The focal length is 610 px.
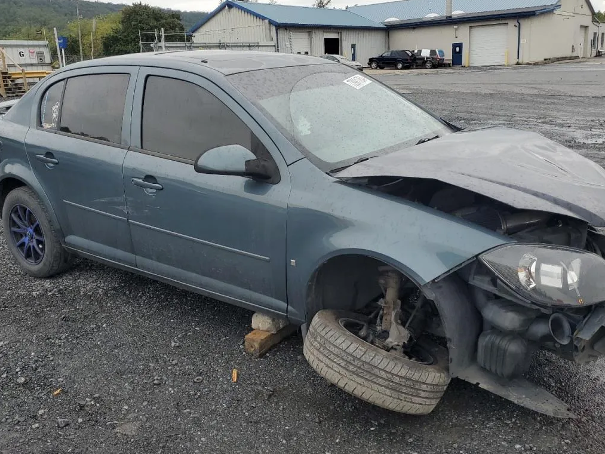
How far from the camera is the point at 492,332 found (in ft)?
9.04

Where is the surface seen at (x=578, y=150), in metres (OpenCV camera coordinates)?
(4.10, -1.13, 9.06)

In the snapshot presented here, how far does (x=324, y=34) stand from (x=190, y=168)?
1892 inches

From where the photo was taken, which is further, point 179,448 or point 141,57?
point 141,57

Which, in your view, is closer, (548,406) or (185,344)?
(548,406)

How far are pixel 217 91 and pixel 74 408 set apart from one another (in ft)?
6.13

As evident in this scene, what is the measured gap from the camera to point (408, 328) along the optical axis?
9.96 feet

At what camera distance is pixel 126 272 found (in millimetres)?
4721

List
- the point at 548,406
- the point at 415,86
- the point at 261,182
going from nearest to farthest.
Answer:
the point at 548,406, the point at 261,182, the point at 415,86

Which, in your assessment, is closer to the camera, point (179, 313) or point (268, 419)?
point (268, 419)

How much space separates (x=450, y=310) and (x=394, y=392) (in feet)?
1.50

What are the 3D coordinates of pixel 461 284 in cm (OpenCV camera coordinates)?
(73, 26, 280)

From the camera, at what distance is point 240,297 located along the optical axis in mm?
3488

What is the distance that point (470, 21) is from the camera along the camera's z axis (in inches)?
1926

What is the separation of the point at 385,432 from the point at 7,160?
358 centimetres

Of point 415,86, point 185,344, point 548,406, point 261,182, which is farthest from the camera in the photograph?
point 415,86

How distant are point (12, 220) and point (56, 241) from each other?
588 millimetres

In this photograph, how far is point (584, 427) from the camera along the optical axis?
2835 millimetres

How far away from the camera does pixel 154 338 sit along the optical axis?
12.7 ft

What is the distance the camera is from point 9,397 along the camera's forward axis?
10.7 ft

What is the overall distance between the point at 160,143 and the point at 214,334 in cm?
125

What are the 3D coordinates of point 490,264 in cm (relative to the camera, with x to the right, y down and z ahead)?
(78, 16, 253)

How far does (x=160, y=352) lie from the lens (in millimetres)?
3698
